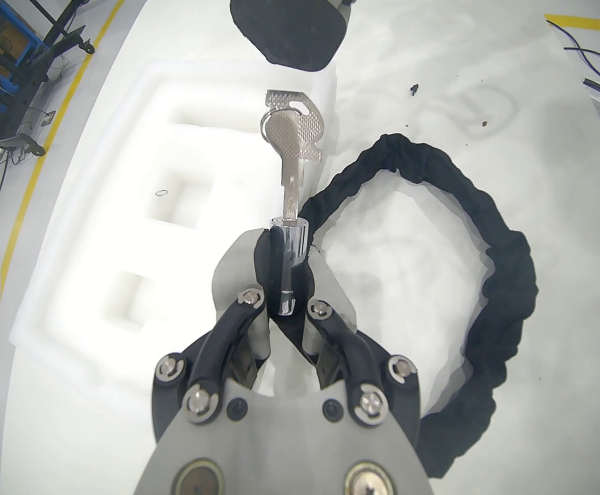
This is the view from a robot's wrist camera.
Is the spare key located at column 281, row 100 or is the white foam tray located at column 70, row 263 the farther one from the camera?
The white foam tray.
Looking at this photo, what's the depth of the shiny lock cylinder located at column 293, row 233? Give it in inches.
About 4.3 in.
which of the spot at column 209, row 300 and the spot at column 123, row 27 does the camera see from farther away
The spot at column 123, row 27.
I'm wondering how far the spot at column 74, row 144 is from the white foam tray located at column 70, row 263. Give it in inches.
About 64.8 in.
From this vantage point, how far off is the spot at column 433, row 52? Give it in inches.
About 8.8 in.
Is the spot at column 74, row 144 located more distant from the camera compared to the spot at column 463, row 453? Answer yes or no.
Yes.
